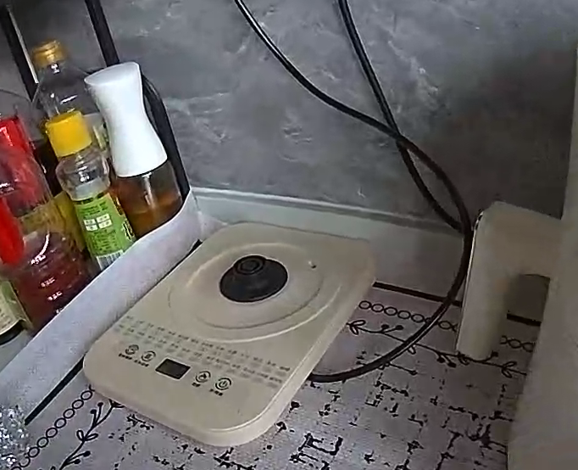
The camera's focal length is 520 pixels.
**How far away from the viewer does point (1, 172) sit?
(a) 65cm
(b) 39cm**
(b) 39cm

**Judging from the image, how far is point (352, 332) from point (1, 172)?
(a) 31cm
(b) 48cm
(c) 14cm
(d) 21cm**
(a) 31cm

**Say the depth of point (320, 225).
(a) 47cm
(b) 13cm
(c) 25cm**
(a) 47cm

